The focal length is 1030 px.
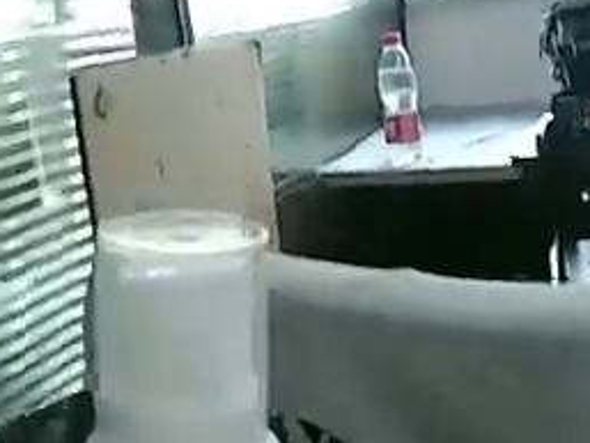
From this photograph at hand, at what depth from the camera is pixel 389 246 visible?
5.629ft

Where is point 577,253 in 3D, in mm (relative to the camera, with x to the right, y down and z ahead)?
(321, 37, 1203)

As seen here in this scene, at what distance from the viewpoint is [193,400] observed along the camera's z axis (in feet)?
0.386

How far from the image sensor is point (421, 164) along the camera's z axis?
162.5 cm

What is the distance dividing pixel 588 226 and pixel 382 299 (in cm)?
74.1

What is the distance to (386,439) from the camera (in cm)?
52.8

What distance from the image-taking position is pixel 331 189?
1.725 meters

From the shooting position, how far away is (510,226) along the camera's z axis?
1634mm

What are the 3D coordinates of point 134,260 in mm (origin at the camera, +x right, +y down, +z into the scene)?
(-18, 4, 117)

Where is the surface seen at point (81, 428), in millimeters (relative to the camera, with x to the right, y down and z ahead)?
(-26, 25, 124)

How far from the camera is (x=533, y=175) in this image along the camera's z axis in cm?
116.6

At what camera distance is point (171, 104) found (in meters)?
1.241

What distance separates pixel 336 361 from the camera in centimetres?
51.7
